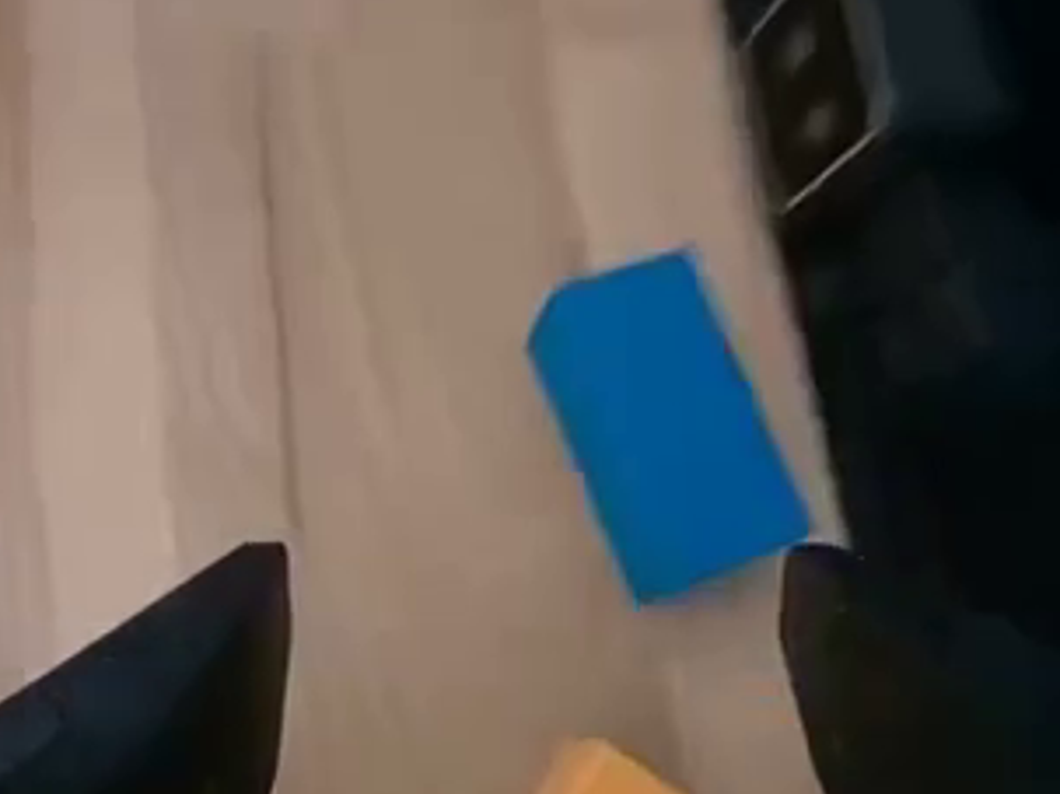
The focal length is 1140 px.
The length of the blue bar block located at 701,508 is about 0.060m.
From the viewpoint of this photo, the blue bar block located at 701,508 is 0.209m away.
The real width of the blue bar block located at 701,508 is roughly 0.035m.
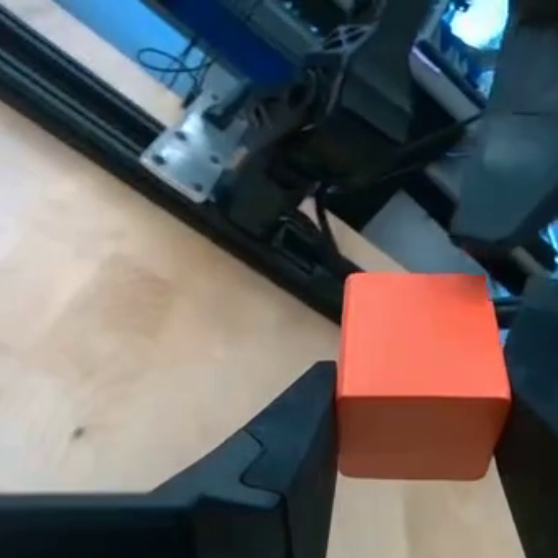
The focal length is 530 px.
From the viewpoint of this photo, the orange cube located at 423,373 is 0.092m away.
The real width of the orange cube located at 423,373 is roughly 0.029m.
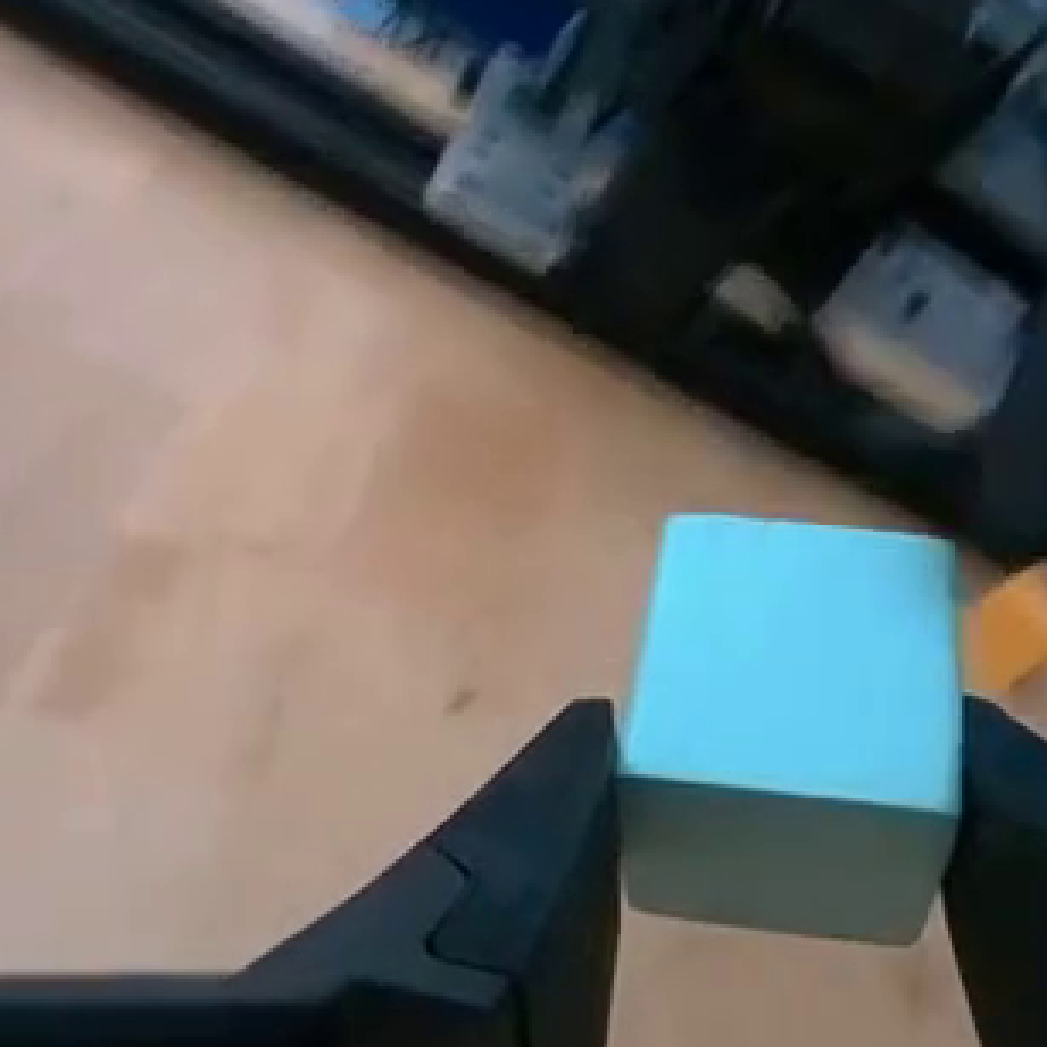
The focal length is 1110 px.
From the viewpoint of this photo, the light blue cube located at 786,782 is 0.090m away.
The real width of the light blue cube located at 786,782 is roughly 0.028m.
